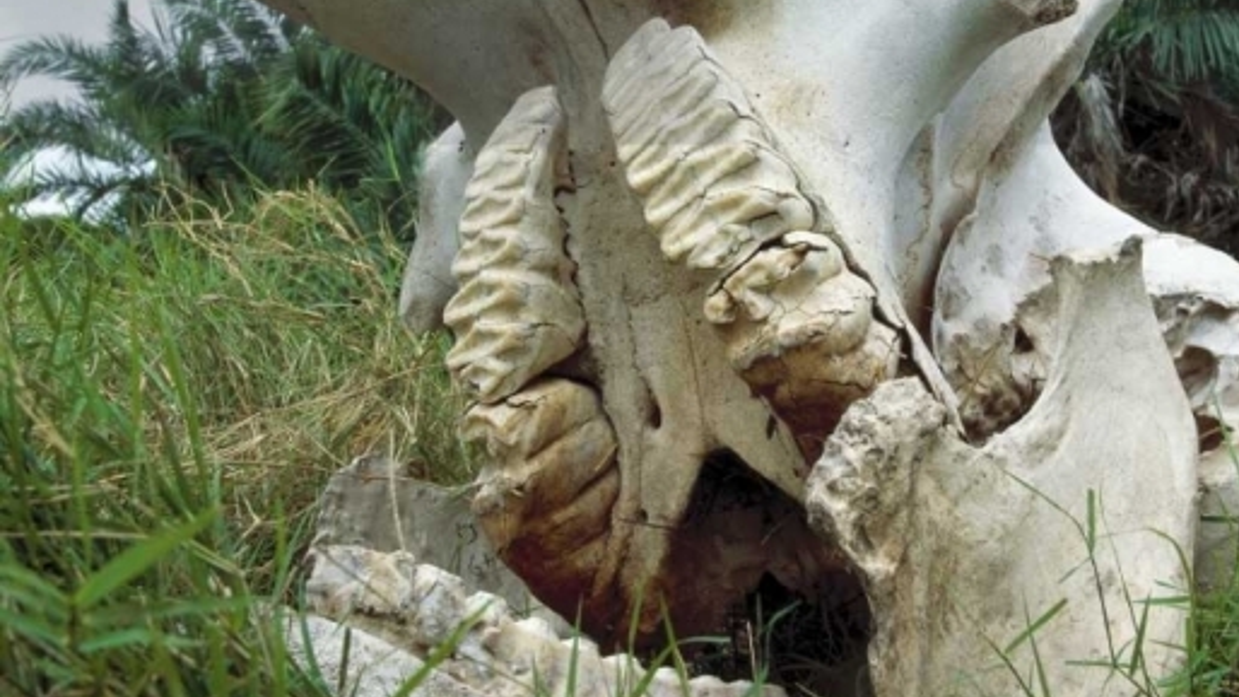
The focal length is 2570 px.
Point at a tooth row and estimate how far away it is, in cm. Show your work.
Pixel: (514, 259)
Endpoints: (497, 401), (531, 92)
Span in pixels = sqrt((531 - 497)**2 + (401 - 92)**2) = 311 px
Physical span ~ 17.0 cm
Depth = focal length * physical span / span in pixels = 2570 * 17.0 / 311 = 140.5 cm
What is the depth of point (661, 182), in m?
1.35
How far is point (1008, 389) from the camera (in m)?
1.45
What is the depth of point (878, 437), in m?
1.25
